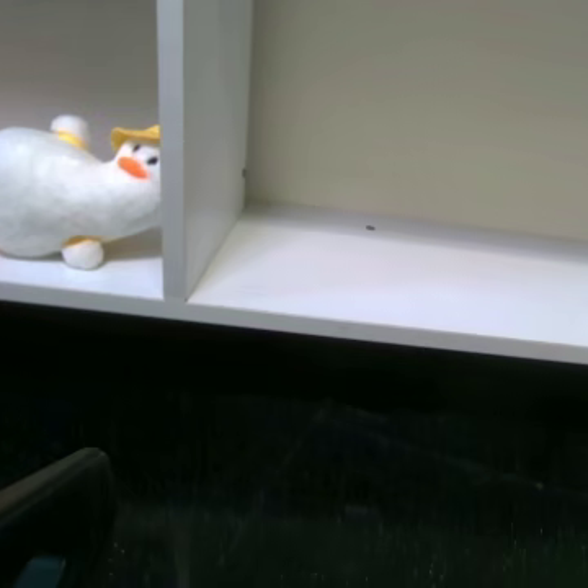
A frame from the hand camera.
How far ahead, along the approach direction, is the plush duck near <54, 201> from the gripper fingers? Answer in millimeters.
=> about 210 millimeters
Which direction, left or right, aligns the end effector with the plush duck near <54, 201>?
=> left
